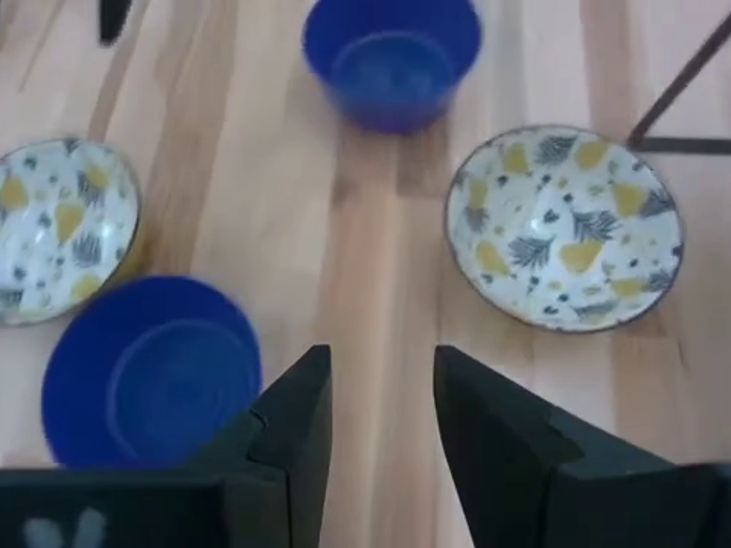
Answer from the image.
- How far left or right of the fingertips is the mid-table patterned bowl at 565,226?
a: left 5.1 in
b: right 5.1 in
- b
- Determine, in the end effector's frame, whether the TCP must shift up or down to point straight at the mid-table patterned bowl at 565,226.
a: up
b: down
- b
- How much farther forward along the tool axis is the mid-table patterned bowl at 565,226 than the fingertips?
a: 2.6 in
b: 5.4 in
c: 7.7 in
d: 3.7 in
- c
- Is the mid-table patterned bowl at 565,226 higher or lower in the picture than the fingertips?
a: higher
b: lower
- a
